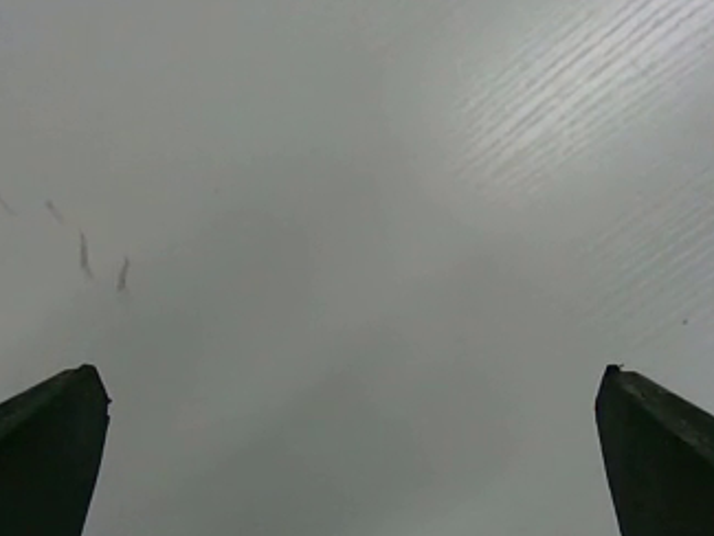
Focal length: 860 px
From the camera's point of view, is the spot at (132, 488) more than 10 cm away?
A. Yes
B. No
A
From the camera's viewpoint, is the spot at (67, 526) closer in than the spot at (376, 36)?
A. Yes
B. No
A
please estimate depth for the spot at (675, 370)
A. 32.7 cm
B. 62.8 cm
A
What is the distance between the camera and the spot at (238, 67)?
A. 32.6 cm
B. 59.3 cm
A
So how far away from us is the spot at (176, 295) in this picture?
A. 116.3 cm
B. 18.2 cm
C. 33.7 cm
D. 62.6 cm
C
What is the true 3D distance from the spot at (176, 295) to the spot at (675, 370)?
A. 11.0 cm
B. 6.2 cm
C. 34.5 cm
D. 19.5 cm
D
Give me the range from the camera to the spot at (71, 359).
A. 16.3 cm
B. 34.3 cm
B
